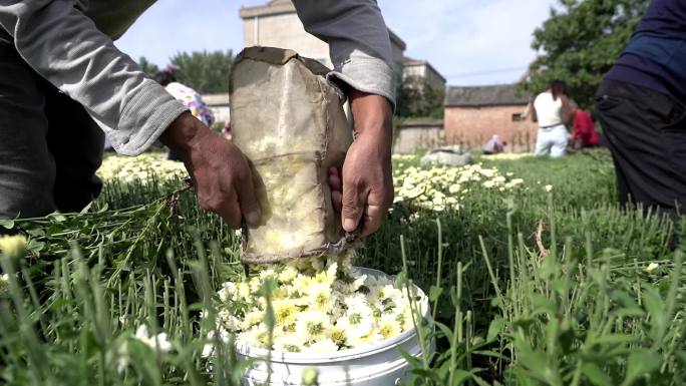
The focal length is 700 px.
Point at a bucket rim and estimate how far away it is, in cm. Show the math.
Position in the image: (348, 351)
Endpoints: (238, 353), (428, 313)
Size in the image = √((428 - 238)² + (353 - 313)²) = 194 px
Actual size ≈ 25.0 cm
Distance = focal length · actual size / size in the image = 700 · 25.0 / 194 = 90.2 cm
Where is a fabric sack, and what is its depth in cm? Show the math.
Position in the image: (289, 151)
Endpoints: (279, 49), (299, 256)
Size in the image = √((299 - 279)² + (256 - 49)²) = 208 px
Actual size ≈ 33.8 cm
Distance = focal length · actual size / size in the image = 700 · 33.8 / 208 = 113.7 cm
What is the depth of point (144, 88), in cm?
107.9
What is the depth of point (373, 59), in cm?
129.7
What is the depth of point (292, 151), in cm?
112.1
